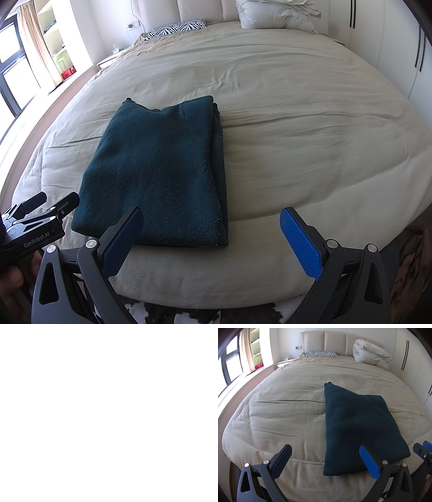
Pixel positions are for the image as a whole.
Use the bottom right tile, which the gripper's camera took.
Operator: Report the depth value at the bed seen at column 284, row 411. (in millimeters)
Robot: Maybe 248mm.
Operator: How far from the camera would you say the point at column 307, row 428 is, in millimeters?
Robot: Depth: 211mm.
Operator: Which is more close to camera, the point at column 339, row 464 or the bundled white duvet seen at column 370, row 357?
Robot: Should be the point at column 339, row 464.
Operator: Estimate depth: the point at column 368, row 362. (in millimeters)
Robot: Somewhere near 987mm.
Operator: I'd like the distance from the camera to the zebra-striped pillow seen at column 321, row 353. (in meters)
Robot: It's 1.221m away.
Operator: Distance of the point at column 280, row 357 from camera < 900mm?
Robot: nope
